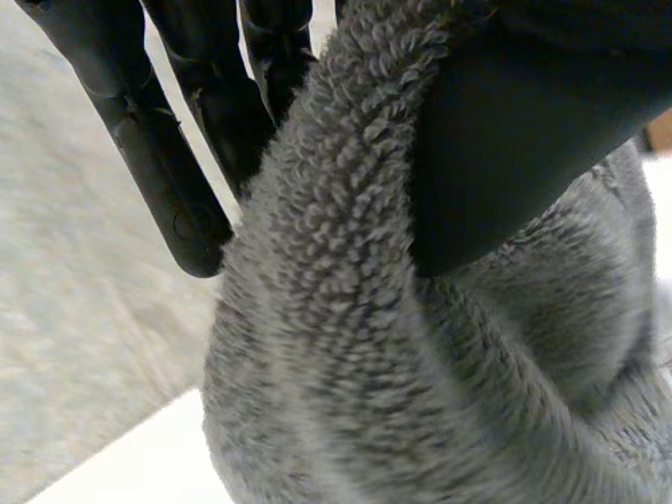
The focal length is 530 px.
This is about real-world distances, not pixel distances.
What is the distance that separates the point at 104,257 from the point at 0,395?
183 millimetres

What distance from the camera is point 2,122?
1.910 ft

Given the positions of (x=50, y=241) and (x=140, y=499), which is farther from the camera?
(x=50, y=241)

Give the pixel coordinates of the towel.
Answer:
(458, 404)

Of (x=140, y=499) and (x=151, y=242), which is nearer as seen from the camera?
(x=140, y=499)

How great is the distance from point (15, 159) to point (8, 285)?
13.9 cm

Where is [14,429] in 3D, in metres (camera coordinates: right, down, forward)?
(-0.353, 0.195, 0.581)

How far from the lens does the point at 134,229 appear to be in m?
0.649

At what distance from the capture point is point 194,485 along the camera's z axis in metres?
0.470

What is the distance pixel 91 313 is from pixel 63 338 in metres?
0.040

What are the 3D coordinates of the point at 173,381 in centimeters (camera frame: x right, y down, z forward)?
(-20.6, 16.4, 66.7)

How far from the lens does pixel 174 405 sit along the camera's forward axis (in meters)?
0.666

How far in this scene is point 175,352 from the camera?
2.198 feet

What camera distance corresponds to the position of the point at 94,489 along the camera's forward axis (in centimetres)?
55.7

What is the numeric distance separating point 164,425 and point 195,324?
0.422ft

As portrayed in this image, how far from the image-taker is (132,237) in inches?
25.51

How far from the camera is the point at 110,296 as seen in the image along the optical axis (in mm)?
633
